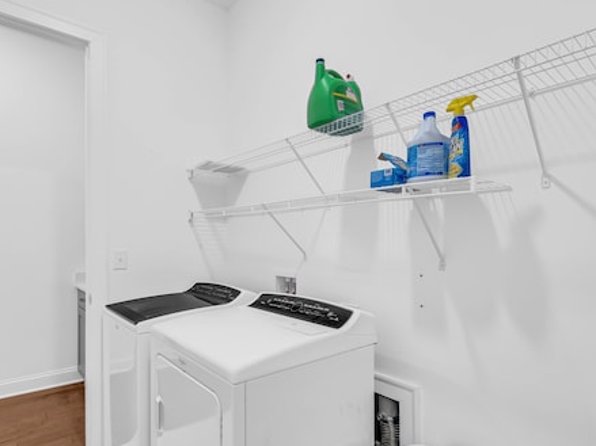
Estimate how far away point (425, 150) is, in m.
1.08
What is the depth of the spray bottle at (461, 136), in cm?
109.2
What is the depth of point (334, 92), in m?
1.49
